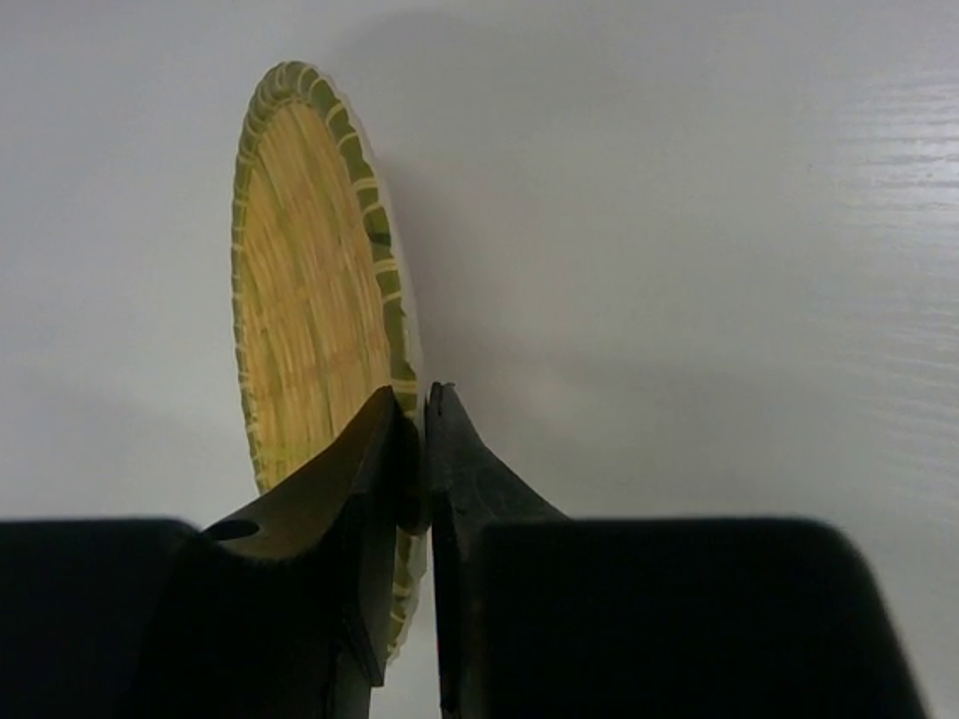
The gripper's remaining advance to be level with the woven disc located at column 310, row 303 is 4.9 cm.
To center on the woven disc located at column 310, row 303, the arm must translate left.
